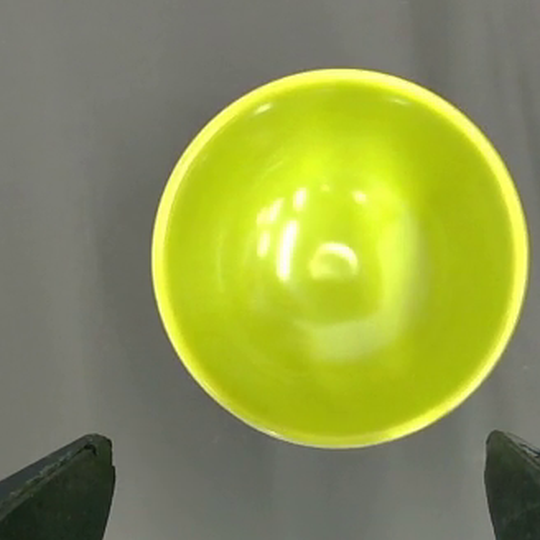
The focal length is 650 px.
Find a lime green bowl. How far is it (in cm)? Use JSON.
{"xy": [339, 246], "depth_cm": 23.7}
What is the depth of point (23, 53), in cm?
28.2
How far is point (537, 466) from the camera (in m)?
0.118
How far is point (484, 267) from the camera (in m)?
0.199
